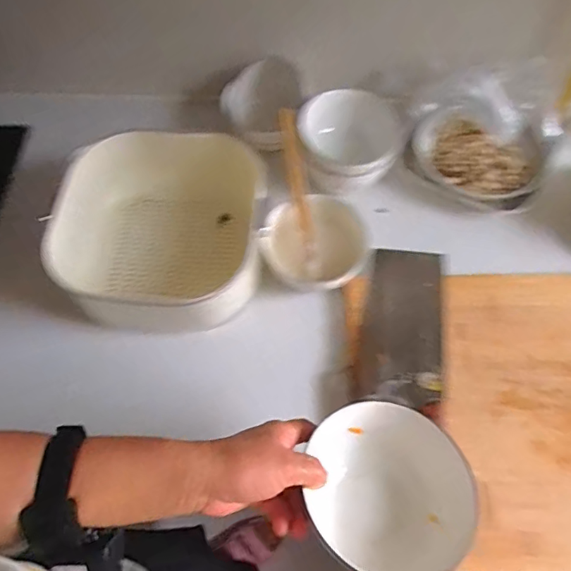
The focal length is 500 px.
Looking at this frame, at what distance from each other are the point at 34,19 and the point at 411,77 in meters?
0.755

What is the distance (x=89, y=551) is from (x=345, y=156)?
611mm

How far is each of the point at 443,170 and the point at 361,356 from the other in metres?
0.305

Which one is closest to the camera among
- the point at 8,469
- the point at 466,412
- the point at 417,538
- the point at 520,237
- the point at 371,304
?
the point at 8,469

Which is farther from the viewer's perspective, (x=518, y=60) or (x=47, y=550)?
(x=518, y=60)

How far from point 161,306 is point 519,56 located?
621 millimetres

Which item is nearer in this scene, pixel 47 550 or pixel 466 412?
pixel 47 550

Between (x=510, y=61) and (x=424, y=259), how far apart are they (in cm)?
33.7

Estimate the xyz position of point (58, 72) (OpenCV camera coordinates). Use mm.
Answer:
(-552, -519, 1191)

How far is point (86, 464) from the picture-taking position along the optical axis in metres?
0.342

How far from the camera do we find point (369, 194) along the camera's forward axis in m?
0.731

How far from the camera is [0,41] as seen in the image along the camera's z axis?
3.376 feet

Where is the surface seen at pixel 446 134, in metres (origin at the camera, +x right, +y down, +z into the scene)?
(0.249, -0.234, 0.775)

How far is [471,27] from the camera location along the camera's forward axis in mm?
729

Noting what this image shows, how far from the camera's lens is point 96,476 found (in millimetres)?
338

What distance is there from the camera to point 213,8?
118.1 centimetres

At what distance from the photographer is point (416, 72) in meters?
0.794

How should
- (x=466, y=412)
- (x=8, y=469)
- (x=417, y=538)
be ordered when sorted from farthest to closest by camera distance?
(x=466, y=412) → (x=417, y=538) → (x=8, y=469)

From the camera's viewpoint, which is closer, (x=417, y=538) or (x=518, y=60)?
(x=417, y=538)

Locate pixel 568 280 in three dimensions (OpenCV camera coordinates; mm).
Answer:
(355, -6, 632)

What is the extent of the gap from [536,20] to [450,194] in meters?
0.265

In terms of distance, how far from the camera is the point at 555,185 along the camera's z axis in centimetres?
67.5

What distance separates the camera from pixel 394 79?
809 mm
